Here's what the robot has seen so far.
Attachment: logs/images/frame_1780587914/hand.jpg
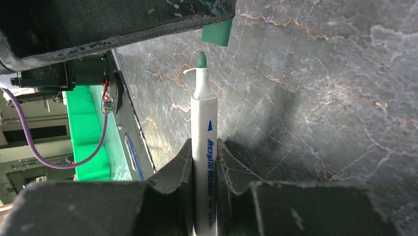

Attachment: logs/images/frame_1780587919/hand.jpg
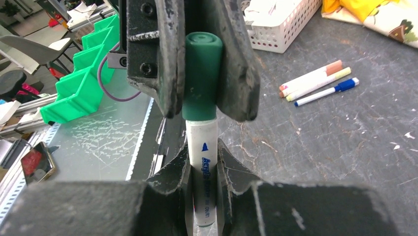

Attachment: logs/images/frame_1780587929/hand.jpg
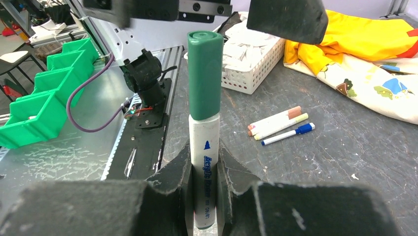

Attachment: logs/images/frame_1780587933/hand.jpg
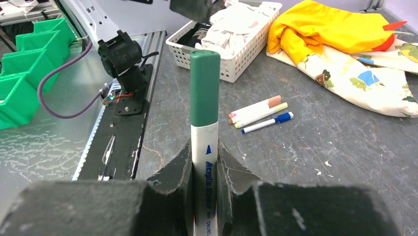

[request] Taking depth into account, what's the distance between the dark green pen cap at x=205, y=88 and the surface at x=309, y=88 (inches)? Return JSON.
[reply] {"value_in": 18.4}
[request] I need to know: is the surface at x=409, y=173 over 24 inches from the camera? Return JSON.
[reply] {"value": false}
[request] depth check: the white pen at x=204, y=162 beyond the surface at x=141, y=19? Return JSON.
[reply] {"value": false}
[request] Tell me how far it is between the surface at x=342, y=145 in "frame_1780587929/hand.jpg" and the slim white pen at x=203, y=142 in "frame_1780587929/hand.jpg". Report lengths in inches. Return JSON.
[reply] {"value_in": 15.4}
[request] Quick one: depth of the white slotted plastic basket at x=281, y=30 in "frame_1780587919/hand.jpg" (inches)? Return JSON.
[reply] {"value_in": 17.0}
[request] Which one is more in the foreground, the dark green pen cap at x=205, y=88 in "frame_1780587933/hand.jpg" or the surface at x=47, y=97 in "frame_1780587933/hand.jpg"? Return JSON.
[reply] {"value": "dark green pen cap at x=205, y=88 in \"frame_1780587933/hand.jpg\""}
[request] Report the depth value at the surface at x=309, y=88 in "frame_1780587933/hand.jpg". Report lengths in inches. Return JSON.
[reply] {"value_in": 19.1}
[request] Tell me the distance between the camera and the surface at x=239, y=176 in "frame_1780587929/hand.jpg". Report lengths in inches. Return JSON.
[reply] {"value_in": 3.3}
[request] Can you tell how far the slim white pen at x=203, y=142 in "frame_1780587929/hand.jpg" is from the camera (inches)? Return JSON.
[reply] {"value_in": 3.6}
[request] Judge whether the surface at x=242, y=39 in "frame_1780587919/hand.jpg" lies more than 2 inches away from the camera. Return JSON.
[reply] {"value": true}
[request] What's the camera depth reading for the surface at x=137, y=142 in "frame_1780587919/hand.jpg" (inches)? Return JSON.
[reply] {"value_in": 19.2}
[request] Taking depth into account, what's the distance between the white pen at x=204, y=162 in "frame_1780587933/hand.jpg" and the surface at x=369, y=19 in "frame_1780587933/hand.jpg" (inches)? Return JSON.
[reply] {"value_in": 25.2}
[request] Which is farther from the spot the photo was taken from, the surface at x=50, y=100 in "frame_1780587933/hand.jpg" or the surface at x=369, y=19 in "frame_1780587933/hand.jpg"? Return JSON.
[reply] {"value": "surface at x=50, y=100 in \"frame_1780587933/hand.jpg\""}
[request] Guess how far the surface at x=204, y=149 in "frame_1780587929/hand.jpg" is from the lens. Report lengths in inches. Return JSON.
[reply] {"value_in": 3.7}
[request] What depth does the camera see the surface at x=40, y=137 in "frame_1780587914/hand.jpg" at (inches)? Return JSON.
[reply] {"value_in": 175.8}
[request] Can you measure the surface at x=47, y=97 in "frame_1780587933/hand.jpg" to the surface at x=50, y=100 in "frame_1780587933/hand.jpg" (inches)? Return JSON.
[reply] {"value_in": 0.9}
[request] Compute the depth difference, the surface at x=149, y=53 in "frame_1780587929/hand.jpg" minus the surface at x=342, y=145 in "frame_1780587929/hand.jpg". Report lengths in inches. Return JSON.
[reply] {"value_in": 4.1}
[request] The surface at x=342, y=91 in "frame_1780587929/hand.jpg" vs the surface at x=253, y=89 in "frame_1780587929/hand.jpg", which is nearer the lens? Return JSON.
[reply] {"value": "surface at x=342, y=91 in \"frame_1780587929/hand.jpg\""}
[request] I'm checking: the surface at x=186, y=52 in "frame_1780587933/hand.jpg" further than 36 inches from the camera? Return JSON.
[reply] {"value": false}
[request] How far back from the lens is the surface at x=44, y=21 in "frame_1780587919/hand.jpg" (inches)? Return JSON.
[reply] {"value_in": 189.5}
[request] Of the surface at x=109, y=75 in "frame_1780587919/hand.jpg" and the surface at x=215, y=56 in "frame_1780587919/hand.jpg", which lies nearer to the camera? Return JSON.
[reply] {"value": "surface at x=215, y=56 in \"frame_1780587919/hand.jpg\""}
